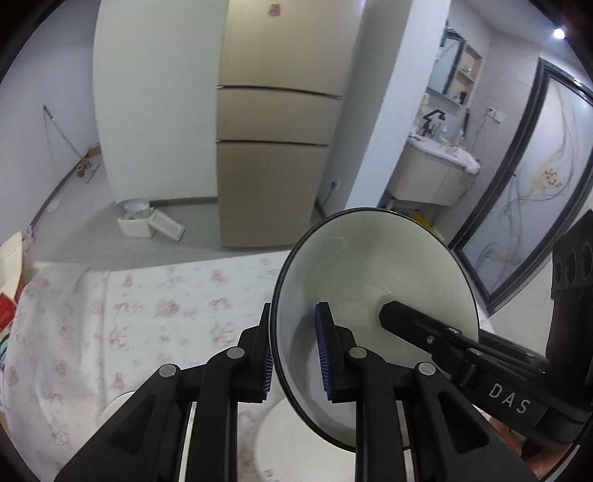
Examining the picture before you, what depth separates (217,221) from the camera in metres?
1.564

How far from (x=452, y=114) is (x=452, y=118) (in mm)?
40

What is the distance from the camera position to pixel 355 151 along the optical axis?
123.4cm

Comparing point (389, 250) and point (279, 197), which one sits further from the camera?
point (279, 197)

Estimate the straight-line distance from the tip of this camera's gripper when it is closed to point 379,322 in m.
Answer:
0.058

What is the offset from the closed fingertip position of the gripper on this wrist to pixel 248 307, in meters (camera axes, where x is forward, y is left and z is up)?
(0.257, 0.084, -0.066)

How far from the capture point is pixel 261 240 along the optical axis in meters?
1.386

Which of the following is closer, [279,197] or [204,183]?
[279,197]

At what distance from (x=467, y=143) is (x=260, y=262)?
83.86 inches

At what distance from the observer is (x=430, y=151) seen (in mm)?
1155

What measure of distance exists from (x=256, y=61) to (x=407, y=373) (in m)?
0.971

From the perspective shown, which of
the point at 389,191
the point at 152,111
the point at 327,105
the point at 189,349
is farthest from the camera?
the point at 389,191

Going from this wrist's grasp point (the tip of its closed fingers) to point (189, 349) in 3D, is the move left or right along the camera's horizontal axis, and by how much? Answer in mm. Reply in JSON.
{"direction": "left", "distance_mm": 171}

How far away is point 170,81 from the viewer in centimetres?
92.4

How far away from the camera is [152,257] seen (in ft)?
4.091

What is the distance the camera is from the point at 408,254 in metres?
0.131

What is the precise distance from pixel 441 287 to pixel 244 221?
1.190 meters

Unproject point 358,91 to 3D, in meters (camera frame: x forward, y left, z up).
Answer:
(1.084, -0.375, 0.951)

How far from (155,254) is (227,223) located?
553mm

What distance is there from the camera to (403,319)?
0.125 metres

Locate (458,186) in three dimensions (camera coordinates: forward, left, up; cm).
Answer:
(143.2, -129.3, 50.6)

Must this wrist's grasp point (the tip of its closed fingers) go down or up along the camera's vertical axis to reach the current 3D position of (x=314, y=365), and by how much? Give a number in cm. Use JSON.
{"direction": "down", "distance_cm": 2.7}

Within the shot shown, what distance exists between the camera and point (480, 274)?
1550mm

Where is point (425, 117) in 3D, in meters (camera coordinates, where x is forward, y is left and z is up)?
(1.345, -1.010, 1.036)

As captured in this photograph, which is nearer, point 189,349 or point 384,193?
point 189,349

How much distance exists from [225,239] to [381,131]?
1081 mm

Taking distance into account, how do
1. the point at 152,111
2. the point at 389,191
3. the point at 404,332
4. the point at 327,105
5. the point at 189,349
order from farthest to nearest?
the point at 389,191 > the point at 152,111 > the point at 327,105 > the point at 189,349 > the point at 404,332
